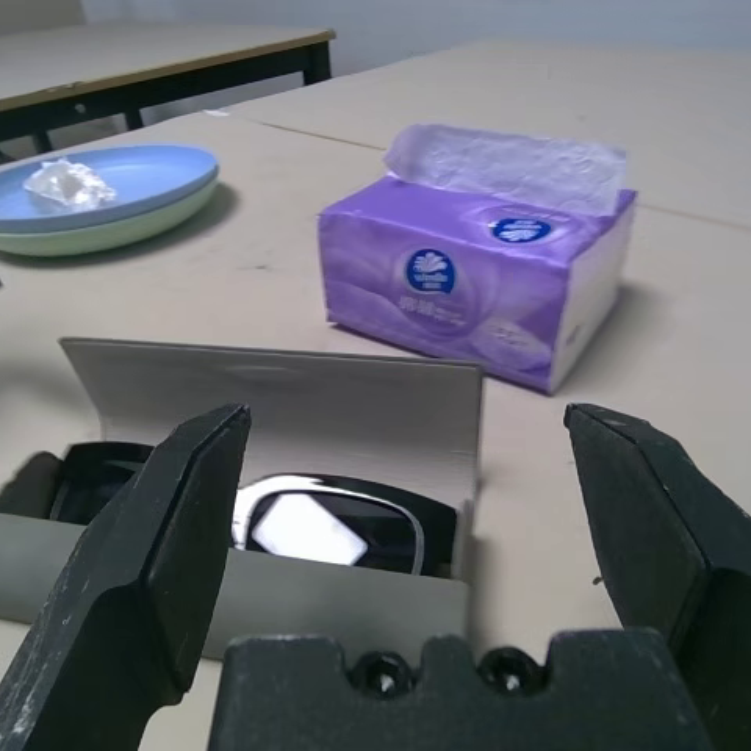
Input: Planning a pinch grasp on the tissue at <63, 180>: how wide is it? Answer in cm. Leave out the unit.
Output: 6
Input: How far is the tissue at <63, 180> away from the pale green plate at <119, 233>? Answer in cm. Leave out the unit.
Output: 6
